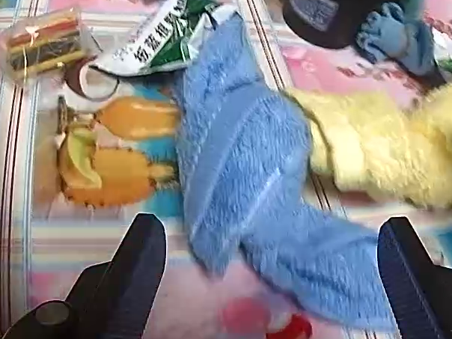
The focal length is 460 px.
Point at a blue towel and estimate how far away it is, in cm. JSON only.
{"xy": [244, 138], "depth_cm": 17.8}
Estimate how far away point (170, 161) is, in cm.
21.7
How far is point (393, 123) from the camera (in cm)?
21.8
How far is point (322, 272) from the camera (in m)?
0.183
